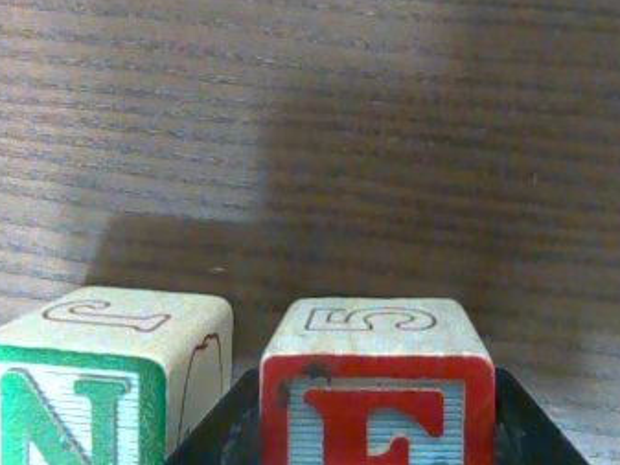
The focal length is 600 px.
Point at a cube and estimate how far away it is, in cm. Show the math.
Location: (379, 372)
Opposite edges: (262, 411), (493, 411)
Size in the image = 493 − 262 = 231 px
Physical size ≈ 2.9 cm
Distance from the camera = focal length × physical size / size in the image = 600 × 2.9 / 231 = 7.5 cm
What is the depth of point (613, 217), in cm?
10.2
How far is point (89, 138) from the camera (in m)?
0.11
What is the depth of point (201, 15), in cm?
10.3
